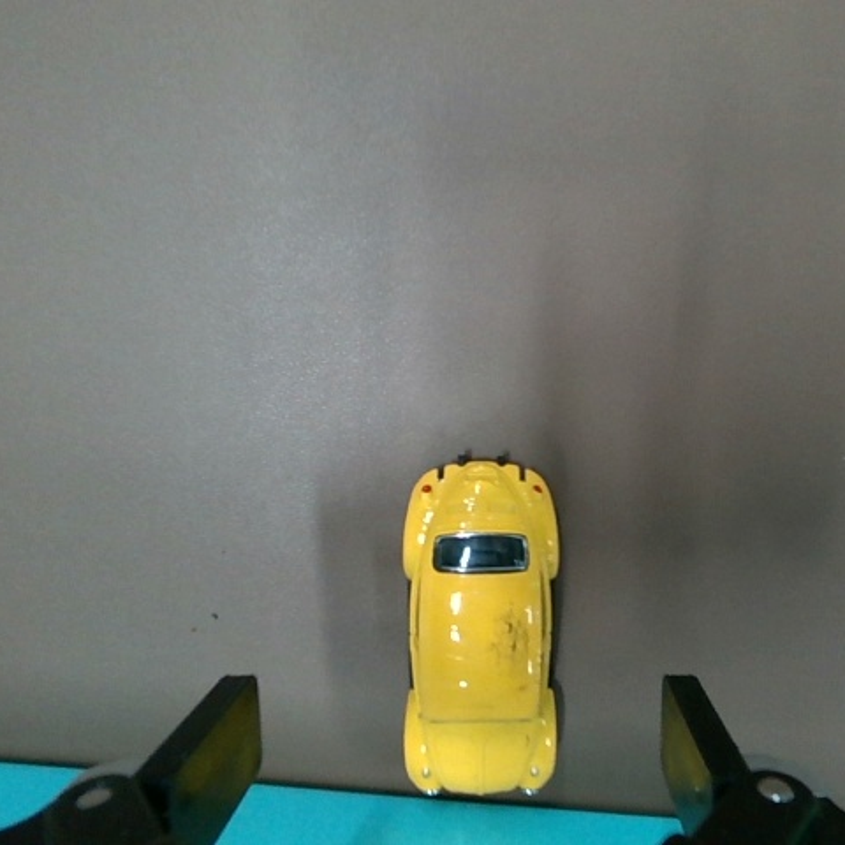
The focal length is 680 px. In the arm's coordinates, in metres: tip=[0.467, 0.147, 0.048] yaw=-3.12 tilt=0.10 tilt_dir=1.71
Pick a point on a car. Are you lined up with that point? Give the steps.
Car: pixel (483, 527)
Spot straight below the gripper: (466, 646)
Gap right in the picture: about 0.005 m
Gap up in the picture: about 0.030 m
Picture right, in the arm's axes = (cos(yaw), sin(yaw)) = (cos(-3.12), sin(-3.12)) = (-1.000, -0.022)
Picture up, in the arm's axes = (-sin(yaw), cos(yaw)) = (0.022, -1.000)
Move = gap right * picture right + gap up * picture up = 0.005 * (-1.000, -0.022) + 0.030 * (0.022, -1.000) = (-0.004, -0.030) m
Target = tip + move = (0.467, 0.147) + (-0.004, -0.030) = (0.463, 0.117) m
Length of the move = sqrt((-0.004)^2 + (-0.030)^2) = 0.030 m
Lined up (within 0.02 m)? 0.030 >= 0.02, so no
